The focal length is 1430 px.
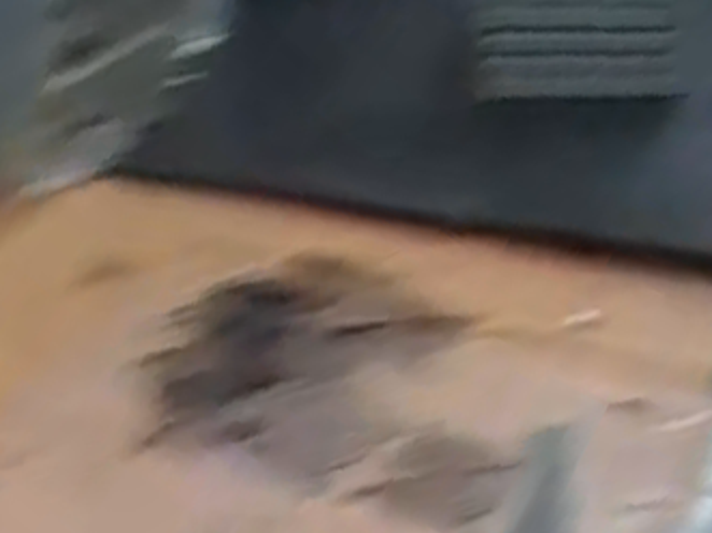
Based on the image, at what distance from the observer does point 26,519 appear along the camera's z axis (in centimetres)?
66.2

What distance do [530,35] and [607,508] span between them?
1.468ft

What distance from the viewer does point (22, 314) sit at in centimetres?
84.3

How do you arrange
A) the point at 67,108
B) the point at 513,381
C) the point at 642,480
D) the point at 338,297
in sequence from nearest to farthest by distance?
1. the point at 642,480
2. the point at 513,381
3. the point at 338,297
4. the point at 67,108

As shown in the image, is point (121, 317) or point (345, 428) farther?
point (121, 317)

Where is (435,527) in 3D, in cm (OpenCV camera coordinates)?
(3.6, 11.7, 64.4)

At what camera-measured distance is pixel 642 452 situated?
2.237 ft

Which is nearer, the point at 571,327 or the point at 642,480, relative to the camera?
the point at 642,480

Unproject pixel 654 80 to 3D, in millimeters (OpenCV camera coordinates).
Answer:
(213, -133, 1002)

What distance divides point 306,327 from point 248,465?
123 millimetres

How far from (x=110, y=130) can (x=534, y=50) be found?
0.984 feet

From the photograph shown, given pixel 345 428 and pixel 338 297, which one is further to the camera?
pixel 338 297

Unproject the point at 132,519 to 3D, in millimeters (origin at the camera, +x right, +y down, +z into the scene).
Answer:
(-100, 114, 664)

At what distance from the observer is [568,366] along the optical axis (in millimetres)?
740

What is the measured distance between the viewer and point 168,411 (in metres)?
0.727

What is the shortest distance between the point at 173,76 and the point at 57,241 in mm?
191

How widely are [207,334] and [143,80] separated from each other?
0.938 ft

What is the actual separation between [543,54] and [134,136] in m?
0.293

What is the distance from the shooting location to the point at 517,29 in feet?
3.297

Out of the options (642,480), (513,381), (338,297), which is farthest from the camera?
(338,297)

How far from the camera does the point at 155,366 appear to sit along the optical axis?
0.775 metres

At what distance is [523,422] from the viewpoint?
70.1 cm

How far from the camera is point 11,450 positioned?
0.678 meters
